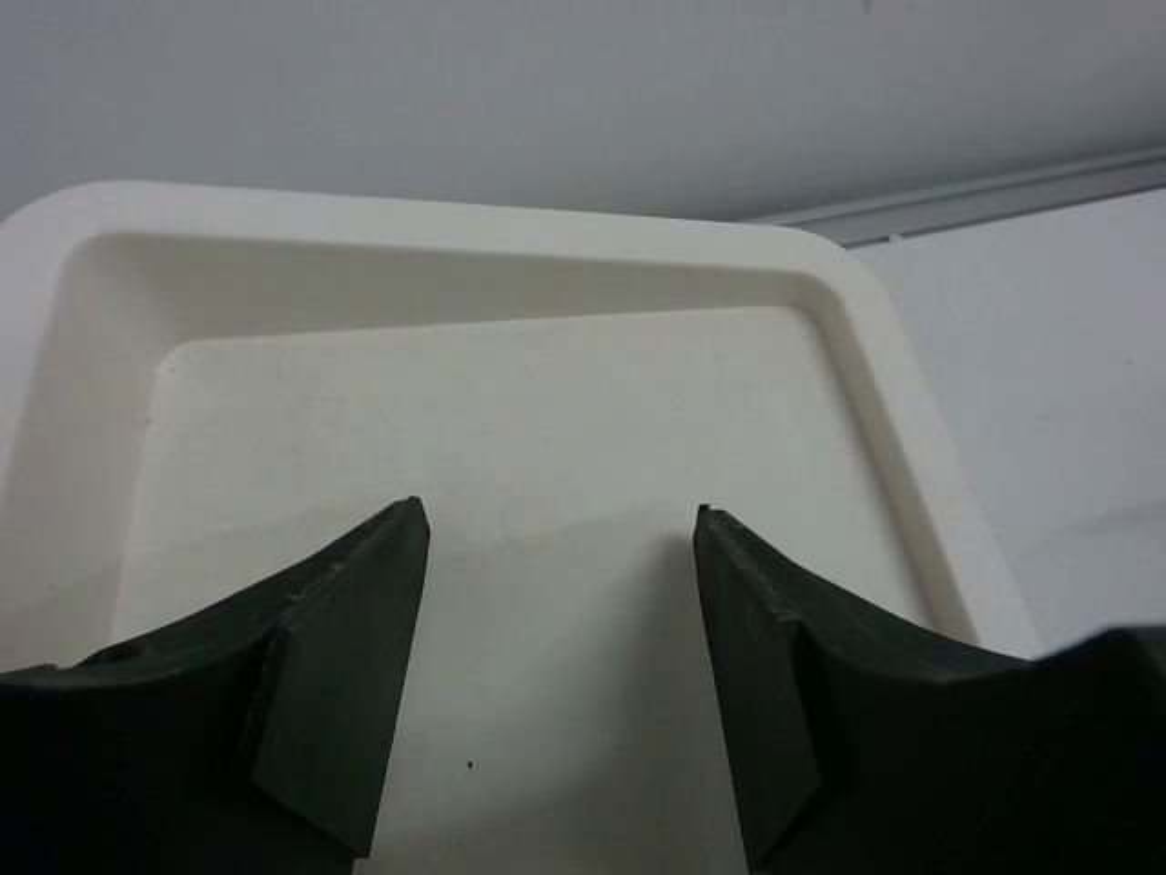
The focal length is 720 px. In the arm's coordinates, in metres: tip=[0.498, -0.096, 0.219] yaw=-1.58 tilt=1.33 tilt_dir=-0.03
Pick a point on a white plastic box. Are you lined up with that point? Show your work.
White plastic box: at (241, 369)
Spot straight below the gripper: (555, 542)
Gap right in the image ≈ -0.075 m
Gap up in the image ≈ 0.040 m
Image right, in the arm's axes = (cos(yaw), sin(yaw)) = (cos(-1.58), sin(-1.58)) = (-0.009, -1.000)
Image up, in the arm's axes = (-sin(yaw), cos(yaw)) = (1.000, -0.009)
Move = gap right * image right + gap up * image up = -0.075 * (-0.009, -1.000) + 0.040 * (1.000, -0.009) = (0.041, 0.075) m
New position = tip + move = (0.498, -0.096) + (0.041, 0.075) = (0.539, -0.021) m
Length of the move = sqrt(0.041^2 + 0.075^2) = 0.085 m
Lined up (within 0.02 m)? 0.085 >= 0.02, so no
